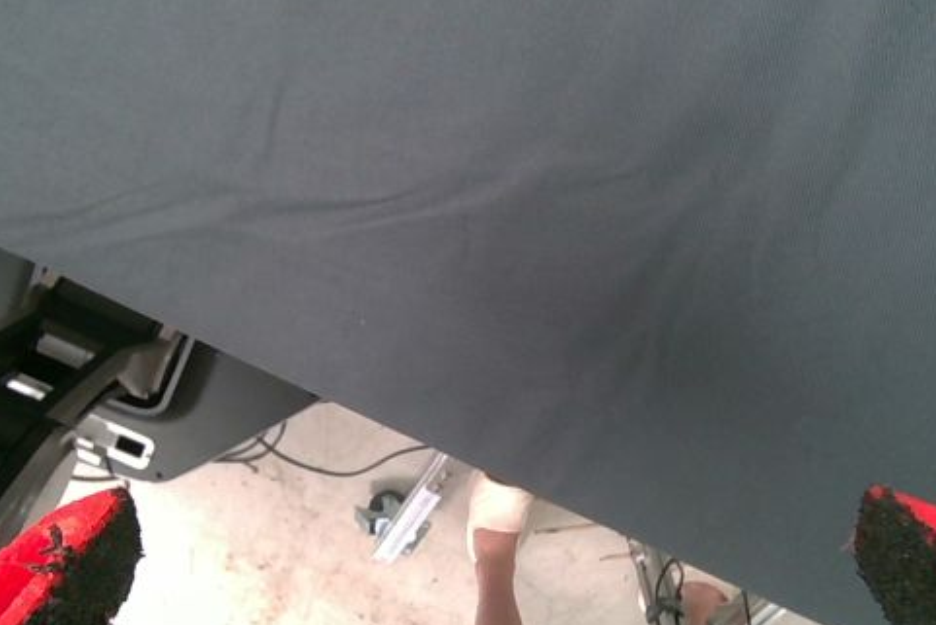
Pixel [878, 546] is 182 mm above the table.
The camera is 253 mm above the table.
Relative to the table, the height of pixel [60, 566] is 198 mm.
